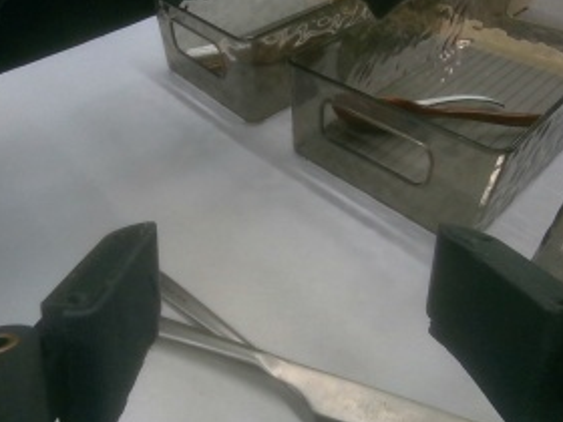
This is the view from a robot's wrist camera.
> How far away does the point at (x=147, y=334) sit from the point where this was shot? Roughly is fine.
3 in.
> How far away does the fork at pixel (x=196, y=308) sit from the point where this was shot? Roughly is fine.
10 in.
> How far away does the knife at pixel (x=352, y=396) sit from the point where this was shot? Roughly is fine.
8 in.
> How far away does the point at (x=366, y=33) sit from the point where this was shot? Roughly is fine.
14 in.
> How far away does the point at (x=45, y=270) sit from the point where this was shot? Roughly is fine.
11 in.
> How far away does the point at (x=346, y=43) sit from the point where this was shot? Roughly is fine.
13 in.
